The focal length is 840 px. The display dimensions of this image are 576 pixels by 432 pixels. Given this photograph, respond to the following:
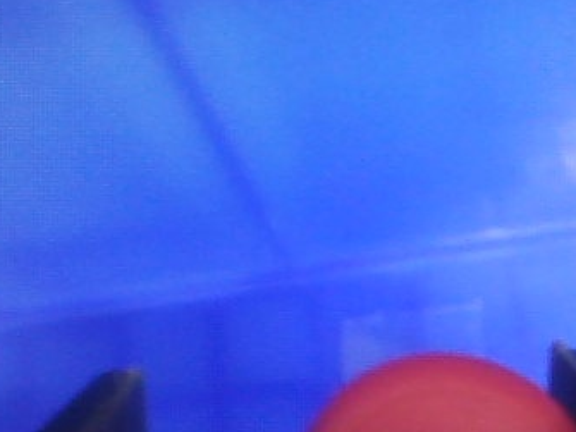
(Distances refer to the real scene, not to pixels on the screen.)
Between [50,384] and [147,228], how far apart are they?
6.6cm

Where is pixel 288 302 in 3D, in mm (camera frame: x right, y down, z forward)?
(0, 19, 183)

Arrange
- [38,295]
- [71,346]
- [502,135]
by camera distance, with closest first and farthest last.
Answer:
1. [502,135]
2. [38,295]
3. [71,346]

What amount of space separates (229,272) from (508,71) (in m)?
0.074

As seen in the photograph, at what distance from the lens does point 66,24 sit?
10.3 centimetres

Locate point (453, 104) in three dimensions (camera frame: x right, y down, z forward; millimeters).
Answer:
(24, -16, 121)

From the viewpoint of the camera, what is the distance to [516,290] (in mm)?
180

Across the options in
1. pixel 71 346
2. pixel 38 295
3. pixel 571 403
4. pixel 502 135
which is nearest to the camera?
pixel 571 403

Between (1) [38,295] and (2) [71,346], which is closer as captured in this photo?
(1) [38,295]

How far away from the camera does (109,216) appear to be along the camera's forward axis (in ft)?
0.474

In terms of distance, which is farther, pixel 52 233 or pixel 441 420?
pixel 52 233

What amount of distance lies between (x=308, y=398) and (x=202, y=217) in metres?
0.059

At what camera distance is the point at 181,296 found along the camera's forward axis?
0.176 m

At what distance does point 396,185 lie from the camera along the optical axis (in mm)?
141

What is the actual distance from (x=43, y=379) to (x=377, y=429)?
11.0 centimetres

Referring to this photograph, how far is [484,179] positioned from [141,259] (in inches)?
2.55

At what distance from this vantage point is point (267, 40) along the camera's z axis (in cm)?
10.7

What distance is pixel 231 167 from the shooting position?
13.3 cm

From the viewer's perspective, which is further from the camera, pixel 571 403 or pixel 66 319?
pixel 66 319

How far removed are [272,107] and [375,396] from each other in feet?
0.140

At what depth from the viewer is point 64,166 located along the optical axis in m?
0.130

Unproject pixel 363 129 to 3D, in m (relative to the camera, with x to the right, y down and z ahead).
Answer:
(0.011, -0.013, 0.126)

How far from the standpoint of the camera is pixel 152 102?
11.7 centimetres
